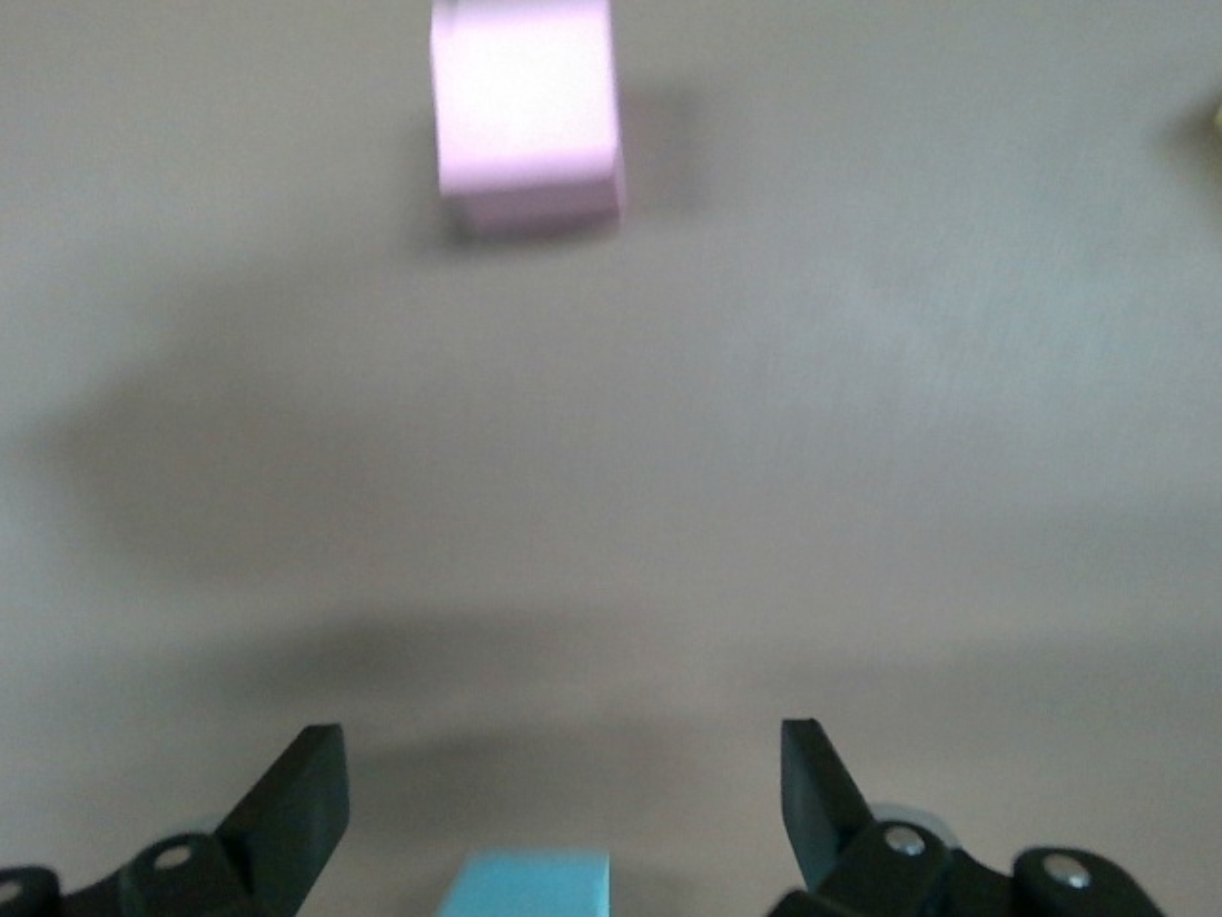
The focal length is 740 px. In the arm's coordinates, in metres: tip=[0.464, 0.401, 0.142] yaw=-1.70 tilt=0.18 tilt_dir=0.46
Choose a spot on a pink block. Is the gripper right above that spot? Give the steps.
Pink block: pixel (524, 67)
Where the gripper would land: (622, 618)
Offset right in the picture ≈ -0.027 m
Offset up in the picture ≈ 0.202 m
Picture right, in the arm's axes = (cos(yaw), sin(yaw)) = (cos(-1.70), sin(-1.70)) = (-0.129, -0.992)
Picture up, in the arm's axes = (-sin(yaw), cos(yaw)) = (0.992, -0.129)
Move = offset right * picture right + offset up * picture up = -0.027 * (-0.129, -0.992) + 0.202 * (0.992, -0.129) = (0.204, 0.001) m
Target = tip + move = (0.464, 0.401) + (0.204, 0.001) = (0.668, 0.402) m
Distance to move = sqrt(0.204^2 + 0.001^2) = 0.204 m
Lined up (within 0.02 m)? 0.204 >= 0.02, so no
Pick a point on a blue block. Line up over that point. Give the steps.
Blue block: pixel (545, 883)
Where the gripper would land: (622, 618)
Offset right in the picture ≈ -0.032 m
Offset up in the picture ≈ -0.105 m
Picture right, in the arm's axes = (cos(yaw), sin(yaw)) = (cos(-1.70), sin(-1.70)) = (-0.129, -0.992)
Picture up, in the arm's axes = (-sin(yaw), cos(yaw)) = (0.992, -0.129)
Move = offset right * picture right + offset up * picture up = -0.032 * (-0.129, -0.992) + (-0.105) * (0.992, -0.129) = (-0.100, 0.045) m
Target = tip + move = (0.464, 0.401) + (-0.100, 0.045) = (0.364, 0.446) m
Distance to move = sqrt((-0.100)^2 + 0.045^2) = 0.110 m
Already lined up (within 0.02 m)? 0.110 >= 0.02, so no
